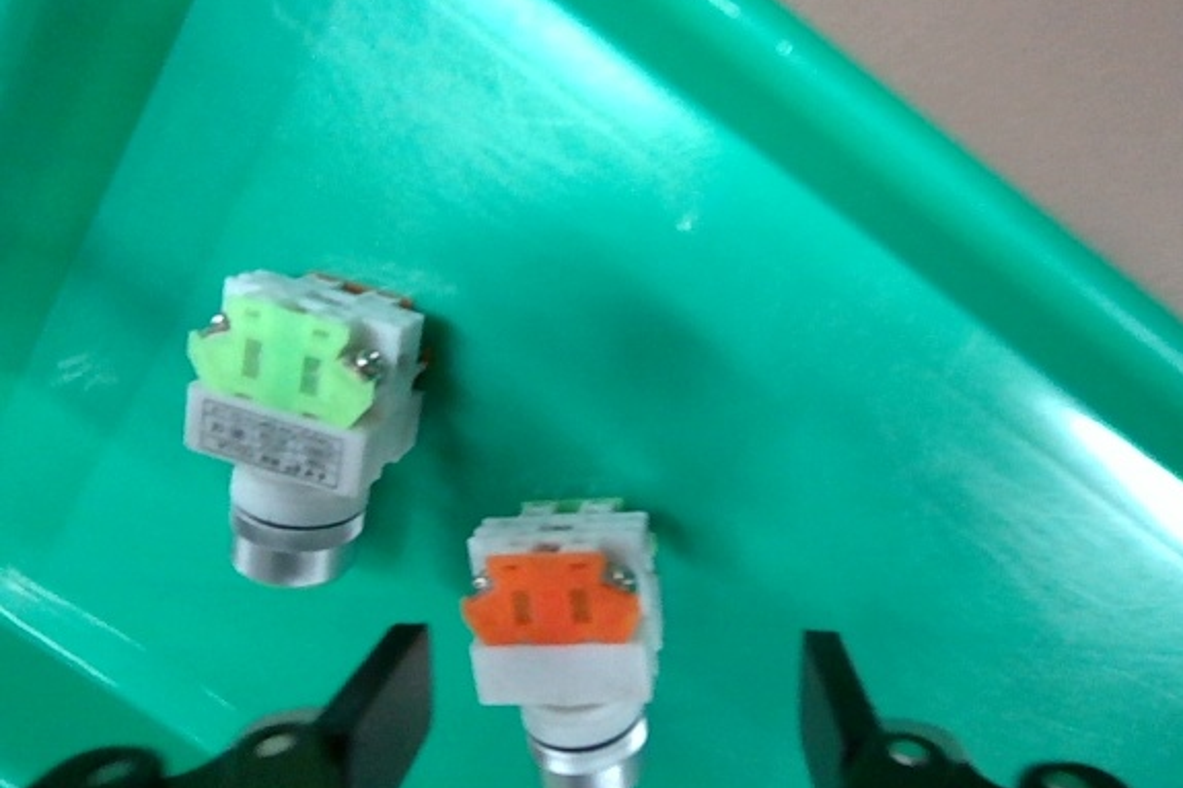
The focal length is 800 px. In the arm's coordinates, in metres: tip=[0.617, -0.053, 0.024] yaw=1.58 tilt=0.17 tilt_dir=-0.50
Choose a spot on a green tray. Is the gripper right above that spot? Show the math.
Green tray: pixel (729, 299)
Going straight down, the gripper lands at: (614, 691)
Error right in the image ≈ 0.023 m
Error up in the image ≈ 0.078 m
Image right, in the arm's axes = (cos(yaw), sin(yaw)) = (cos(1.58), sin(1.58)) = (-0.009, 1.000)
Image up, in the arm's axes = (-sin(yaw), cos(yaw)) = (-1.000, -0.009)
Move = error right × image right + error up × image up = 0.023 × (-0.009, 1.000) + 0.078 × (-1.000, -0.009) = (-0.078, 0.022) m
Goal = tip + move = (0.617, -0.053) + (-0.078, 0.022) = (0.539, -0.031) m
Length of the move = √((-0.078)² + 0.022²) = 0.081 m
Lined up (within 0.02 m)? 0.081 ≥ 0.02, so no
